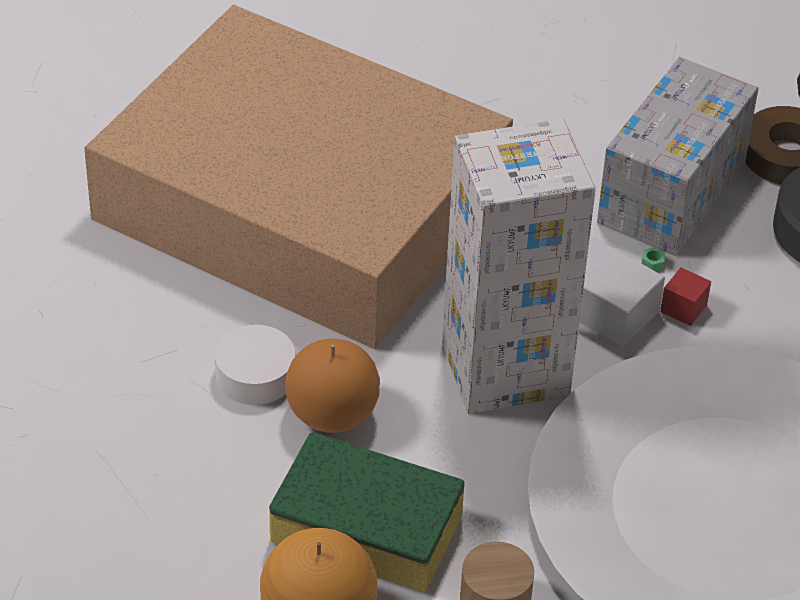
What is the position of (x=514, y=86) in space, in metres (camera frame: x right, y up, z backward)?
(0.090, 0.169, -1.827)

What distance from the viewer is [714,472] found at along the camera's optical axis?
1.553 m

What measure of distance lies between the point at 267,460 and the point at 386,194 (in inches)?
8.38

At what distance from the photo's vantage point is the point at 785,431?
1.579m

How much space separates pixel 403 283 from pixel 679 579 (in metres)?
0.294

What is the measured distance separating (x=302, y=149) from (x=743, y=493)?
400 millimetres

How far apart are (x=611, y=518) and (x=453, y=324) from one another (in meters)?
0.175

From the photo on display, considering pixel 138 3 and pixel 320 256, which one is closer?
pixel 320 256

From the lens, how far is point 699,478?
154.9 centimetres

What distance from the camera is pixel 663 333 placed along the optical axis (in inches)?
64.81

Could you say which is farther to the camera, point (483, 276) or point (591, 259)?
point (591, 259)

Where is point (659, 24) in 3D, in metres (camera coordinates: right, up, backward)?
(0.212, 0.225, -1.886)

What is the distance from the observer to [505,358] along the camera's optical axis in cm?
155.5

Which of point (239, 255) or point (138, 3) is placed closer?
point (239, 255)

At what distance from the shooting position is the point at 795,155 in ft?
5.748

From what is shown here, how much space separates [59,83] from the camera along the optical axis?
181.4cm

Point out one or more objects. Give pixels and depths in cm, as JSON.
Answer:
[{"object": "box", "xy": [516, 264], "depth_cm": 149.1}]

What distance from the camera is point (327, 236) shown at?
1600 millimetres
